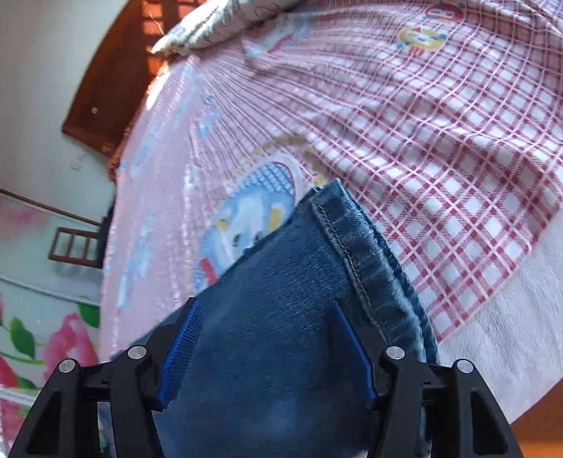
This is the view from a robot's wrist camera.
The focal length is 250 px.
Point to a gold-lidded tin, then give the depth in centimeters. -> Not in view.
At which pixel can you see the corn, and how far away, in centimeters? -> Corn not found.
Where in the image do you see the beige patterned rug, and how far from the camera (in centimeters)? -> Not visible.
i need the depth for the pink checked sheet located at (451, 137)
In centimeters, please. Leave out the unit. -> 10.7
